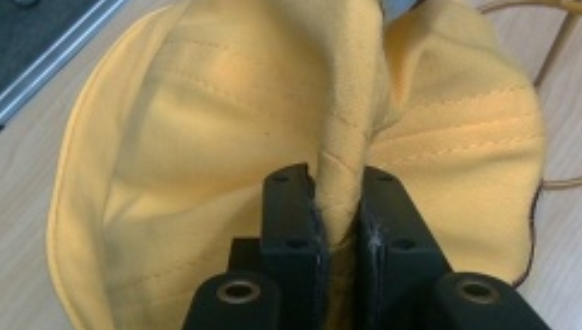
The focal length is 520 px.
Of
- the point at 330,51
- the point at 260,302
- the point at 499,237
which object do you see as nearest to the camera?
the point at 260,302

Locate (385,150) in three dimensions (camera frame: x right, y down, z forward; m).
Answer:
(0.026, -0.004, 0.144)

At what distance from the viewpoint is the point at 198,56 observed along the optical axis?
0.158 m

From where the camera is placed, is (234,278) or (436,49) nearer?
(234,278)

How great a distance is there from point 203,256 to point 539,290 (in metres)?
0.278

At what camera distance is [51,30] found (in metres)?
1.257

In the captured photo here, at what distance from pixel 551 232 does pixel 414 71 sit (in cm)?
25.7

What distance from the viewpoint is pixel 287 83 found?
14.3 cm

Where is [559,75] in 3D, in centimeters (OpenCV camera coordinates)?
(19.8, -6.5, 39.2)

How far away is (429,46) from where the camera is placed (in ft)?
0.473

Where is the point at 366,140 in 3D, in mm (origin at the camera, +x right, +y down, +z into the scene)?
(14, -4, 98)

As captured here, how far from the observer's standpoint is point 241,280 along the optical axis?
7.5 centimetres

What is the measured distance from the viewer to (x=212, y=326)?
2.56 inches

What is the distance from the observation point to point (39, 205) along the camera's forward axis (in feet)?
1.349

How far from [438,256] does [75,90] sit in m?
0.431

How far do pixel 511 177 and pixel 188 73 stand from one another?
96 mm

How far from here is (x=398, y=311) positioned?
0.080 metres

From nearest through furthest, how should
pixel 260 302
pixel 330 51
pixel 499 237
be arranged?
1. pixel 260 302
2. pixel 330 51
3. pixel 499 237

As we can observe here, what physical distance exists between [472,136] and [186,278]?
8.5 cm

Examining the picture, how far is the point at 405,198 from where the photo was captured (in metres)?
0.098

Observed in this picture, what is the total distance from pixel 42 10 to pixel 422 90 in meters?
1.360

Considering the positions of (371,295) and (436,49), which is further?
(436,49)
